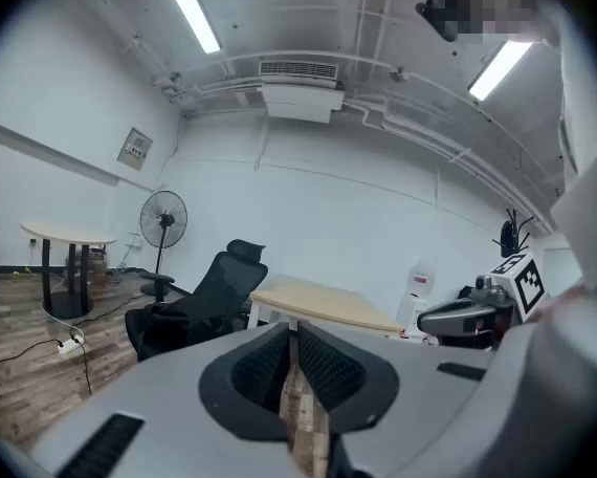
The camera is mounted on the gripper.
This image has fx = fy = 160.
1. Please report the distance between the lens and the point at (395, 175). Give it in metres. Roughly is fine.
1.9 m
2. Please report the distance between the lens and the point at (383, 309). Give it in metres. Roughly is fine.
1.8 m
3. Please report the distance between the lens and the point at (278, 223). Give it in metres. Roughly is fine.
2.0 m
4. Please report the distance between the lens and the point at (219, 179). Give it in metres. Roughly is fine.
2.1 m
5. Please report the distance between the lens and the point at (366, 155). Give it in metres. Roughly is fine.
2.0 m
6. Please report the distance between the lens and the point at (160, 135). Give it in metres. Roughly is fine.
1.8 m
